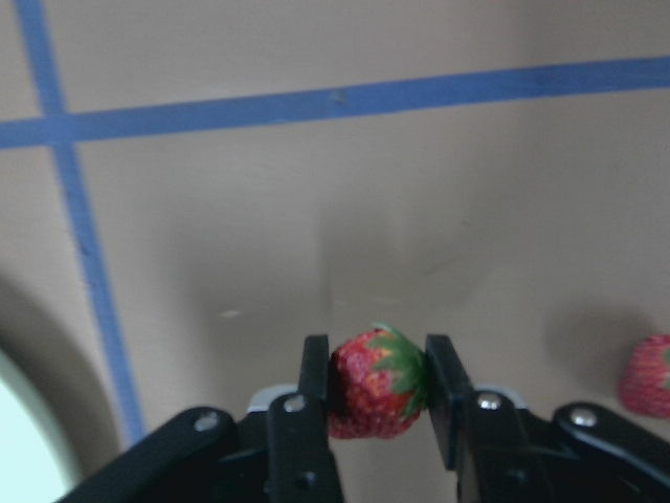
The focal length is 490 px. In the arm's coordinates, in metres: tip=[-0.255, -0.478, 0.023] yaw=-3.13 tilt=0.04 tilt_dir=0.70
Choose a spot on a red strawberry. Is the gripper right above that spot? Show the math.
Red strawberry: at (374, 383)
Where the gripper would land: (378, 368)
Error right in the picture ≈ -0.002 m
Error up in the picture ≈ 0.006 m (measured in the arm's xy plane; from this camera angle, the point appears below the landing spot)
Picture right, in the arm's axes = (cos(yaw), sin(yaw)) = (cos(-3.13), sin(-3.13)) = (-1.000, -0.012)
Picture up, in the arm's axes = (-sin(yaw), cos(yaw)) = (0.012, -1.000)
Move = error right * picture right + error up * picture up = -0.002 * (-1.000, -0.012) + 0.006 * (0.012, -1.000) = (0.002, -0.006) m
New position = tip + move = (-0.255, -0.478) + (0.002, -0.006) = (-0.253, -0.484) m
Distance to move = sqrt(0.002^2 + (-0.006)^2) = 0.006 m
Lined up (within 0.02 m)? 0.006 < 0.02, so yes
